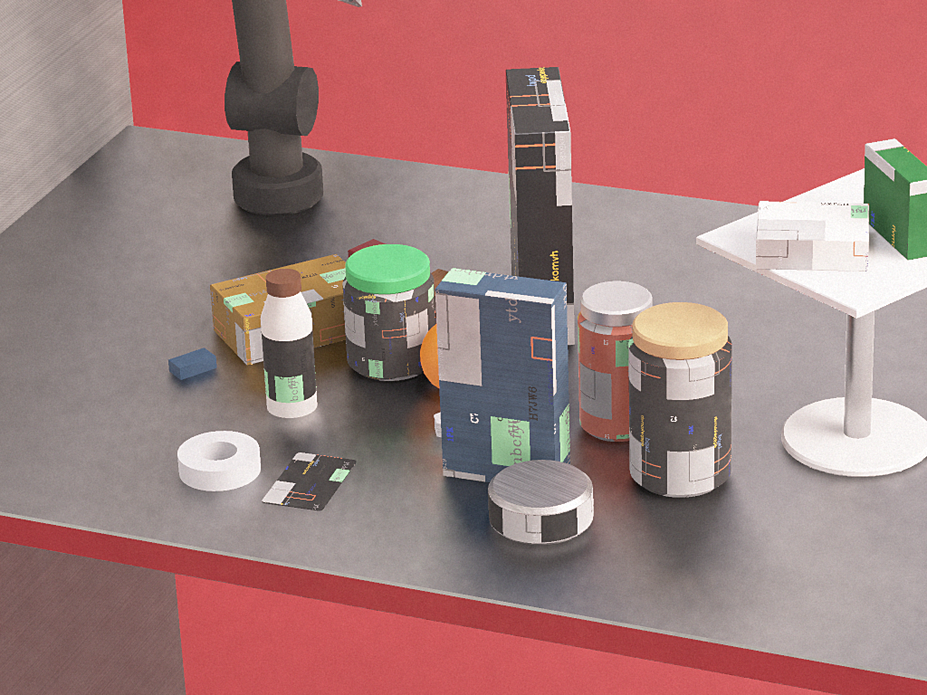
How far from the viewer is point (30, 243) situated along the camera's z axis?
298.2cm

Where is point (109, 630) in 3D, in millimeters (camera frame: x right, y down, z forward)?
(-391, 313, 3366)

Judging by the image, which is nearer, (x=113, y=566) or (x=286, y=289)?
(x=286, y=289)

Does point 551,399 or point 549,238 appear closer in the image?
point 551,399

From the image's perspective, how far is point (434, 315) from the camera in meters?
2.71

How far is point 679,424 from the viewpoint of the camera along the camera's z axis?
247.0 centimetres

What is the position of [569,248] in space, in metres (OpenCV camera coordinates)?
(0.095, -0.088, 2.708)

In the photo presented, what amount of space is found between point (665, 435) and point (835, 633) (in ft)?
0.80

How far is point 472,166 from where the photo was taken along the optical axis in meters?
5.24

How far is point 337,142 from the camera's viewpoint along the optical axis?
210.69 inches

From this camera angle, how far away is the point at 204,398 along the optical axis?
8.819 feet

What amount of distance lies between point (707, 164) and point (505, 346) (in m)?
2.79

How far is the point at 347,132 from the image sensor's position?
5.39 meters

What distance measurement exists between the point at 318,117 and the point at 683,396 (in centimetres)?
306.2

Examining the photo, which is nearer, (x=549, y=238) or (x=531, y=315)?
(x=531, y=315)

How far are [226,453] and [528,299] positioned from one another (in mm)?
315

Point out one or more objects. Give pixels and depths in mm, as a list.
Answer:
- card [309,481]: 2550 mm
- jar [606,356]: 2551 mm

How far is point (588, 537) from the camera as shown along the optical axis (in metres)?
2.46
